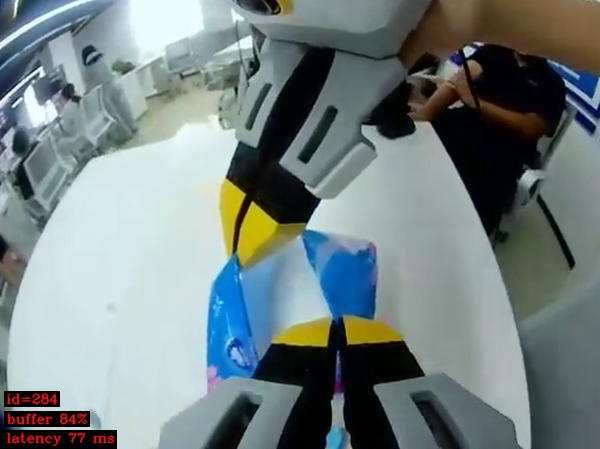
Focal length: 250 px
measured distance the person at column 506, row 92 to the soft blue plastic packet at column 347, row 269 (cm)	101.2
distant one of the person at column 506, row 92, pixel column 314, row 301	person at column 506, row 92
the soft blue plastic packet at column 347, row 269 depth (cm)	13.8
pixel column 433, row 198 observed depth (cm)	36.4
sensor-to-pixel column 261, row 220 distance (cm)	11.8
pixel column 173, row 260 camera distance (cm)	35.9
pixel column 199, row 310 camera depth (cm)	30.2
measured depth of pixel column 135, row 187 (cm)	50.6
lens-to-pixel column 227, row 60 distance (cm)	180.1
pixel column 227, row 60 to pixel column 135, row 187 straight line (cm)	189.0
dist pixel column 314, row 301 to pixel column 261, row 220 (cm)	5.3
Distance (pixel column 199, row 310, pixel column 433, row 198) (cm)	39.4
